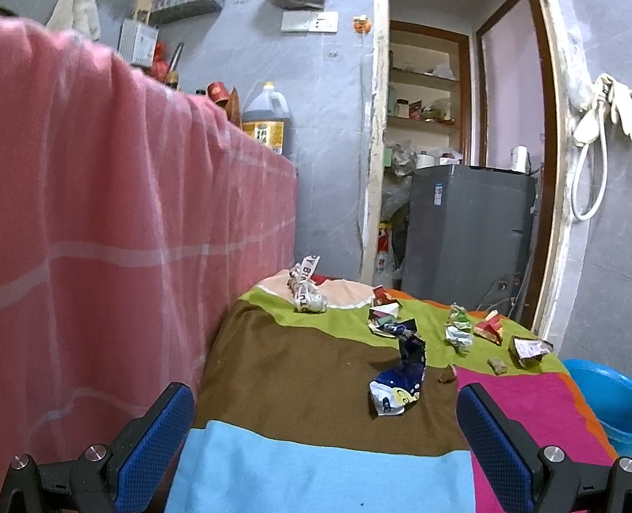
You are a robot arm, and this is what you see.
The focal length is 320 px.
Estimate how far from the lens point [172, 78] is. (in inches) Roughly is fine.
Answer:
approx. 27 inches
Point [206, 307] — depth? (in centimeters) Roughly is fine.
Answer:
approx. 29 centimeters
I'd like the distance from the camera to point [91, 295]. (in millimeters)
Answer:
approx. 137 millimeters
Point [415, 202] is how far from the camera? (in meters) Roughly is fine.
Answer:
approx. 1.62 meters
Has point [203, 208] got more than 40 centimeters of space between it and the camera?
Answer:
no
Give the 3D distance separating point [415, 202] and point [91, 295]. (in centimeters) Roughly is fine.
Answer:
approx. 165 centimeters
